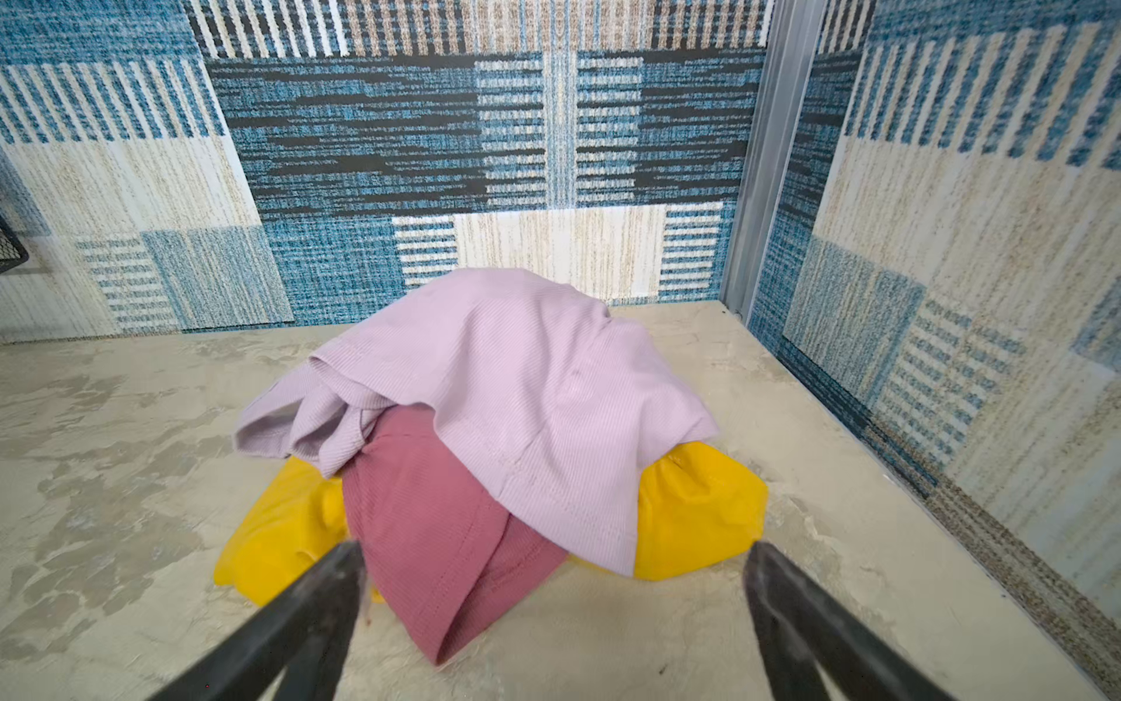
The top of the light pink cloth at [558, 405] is 11.6 centimeters above the table.
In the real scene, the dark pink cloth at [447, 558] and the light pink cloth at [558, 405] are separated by 8.8 centimeters, point to point.
